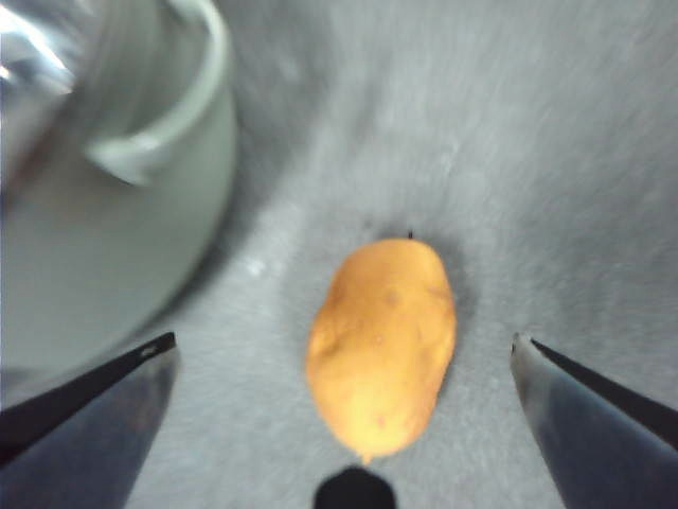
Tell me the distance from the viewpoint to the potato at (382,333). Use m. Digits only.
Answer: 0.195
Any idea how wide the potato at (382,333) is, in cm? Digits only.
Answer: 6.0
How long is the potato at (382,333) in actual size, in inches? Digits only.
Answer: 3.6
